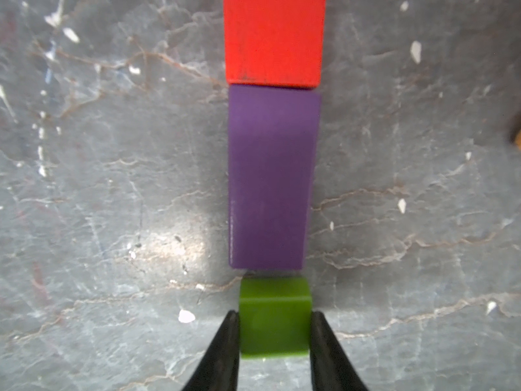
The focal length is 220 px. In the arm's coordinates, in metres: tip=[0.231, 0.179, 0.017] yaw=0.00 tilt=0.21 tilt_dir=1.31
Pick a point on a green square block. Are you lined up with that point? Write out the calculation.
Green square block: pixel (275, 300)
Spot straight below the gripper: (281, 320)
Offset right in the picture ≈ -0.003 m
Offset up in the picture ≈ 0.012 m
Picture right, in the arm's axes = (cos(yaw), sin(yaw)) = (cos(0.00), sin(0.00)) = (1.000, 0.000)
Picture up, in the arm's axes = (-sin(yaw), cos(yaw)) = (0.000, 1.000)
Move = offset right × picture right + offset up × picture up = -0.003 × (1.000, 0.000) + 0.012 × (0.000, 1.000) = (-0.003, 0.012) m
New position = tip + move = (0.231, 0.179) + (-0.003, 0.012) = (0.228, 0.191) m
Length of the move = √((-0.003)² + 0.012²) = 0.012 m
Lined up (within 0.02 m)? 0.012 < 0.02, so yes
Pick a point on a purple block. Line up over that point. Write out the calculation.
Purple block: pixel (273, 116)
Spot straight below the gripper: (281, 320)
Offset right in the picture ≈ -0.004 m
Offset up in the picture ≈ 0.078 m
Picture right, in the arm's axes = (cos(yaw), sin(yaw)) = (cos(0.00), sin(0.00)) = (1.000, 0.000)
Picture up, in the arm's axes = (-sin(yaw), cos(yaw)) = (0.000, 1.000)
Move = offset right × picture right + offset up × picture up = -0.004 × (1.000, 0.000) + 0.078 × (0.000, 1.000) = (-0.004, 0.078) m
New position = tip + move = (0.231, 0.179) + (-0.004, 0.078) = (0.227, 0.257) m
Length of the move = √((-0.004)² + 0.078²) = 0.078 m
Lined up to begin with (within 0.02 m)? 0.078 ≥ 0.02, so no
